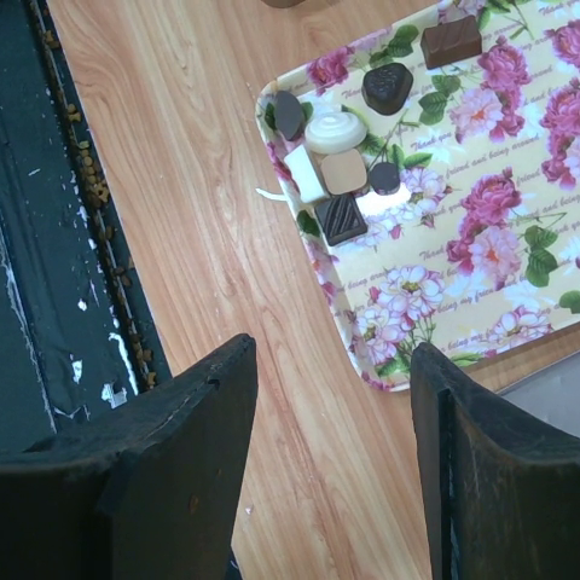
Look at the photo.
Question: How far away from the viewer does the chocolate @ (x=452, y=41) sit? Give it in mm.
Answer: 321 millimetres

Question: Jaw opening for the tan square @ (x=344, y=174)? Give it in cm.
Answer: 3 centimetres

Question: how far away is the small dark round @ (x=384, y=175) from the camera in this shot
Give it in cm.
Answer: 32 centimetres

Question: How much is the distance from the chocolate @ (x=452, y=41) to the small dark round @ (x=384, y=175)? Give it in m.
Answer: 0.09 metres

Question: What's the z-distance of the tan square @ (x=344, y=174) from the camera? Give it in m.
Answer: 0.32 metres

